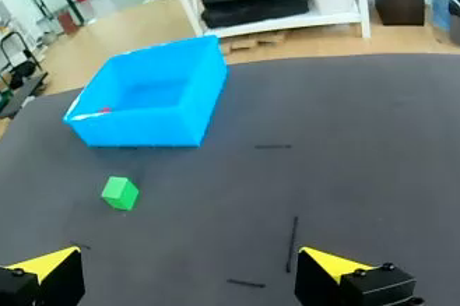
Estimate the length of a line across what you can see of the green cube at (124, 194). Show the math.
Actual size ≈ 4.5 cm
Opposite edges: (104, 185), (136, 200)
Size in the image = √((136 - 104)² + (200 - 185)²) = 35 px
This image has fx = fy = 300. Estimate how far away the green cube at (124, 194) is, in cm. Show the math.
Distance from the camera = focal length · actual size / size in the image = 300 · 4.5 / 35 = 38.6 cm
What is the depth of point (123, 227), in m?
0.350
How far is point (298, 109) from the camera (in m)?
0.367
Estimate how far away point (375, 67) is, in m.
0.360
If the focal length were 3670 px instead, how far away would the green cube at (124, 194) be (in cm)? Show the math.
Distance from the camera = focal length · actual size / size in the image = 3670 · 4.5 / 35 = 471.9 cm
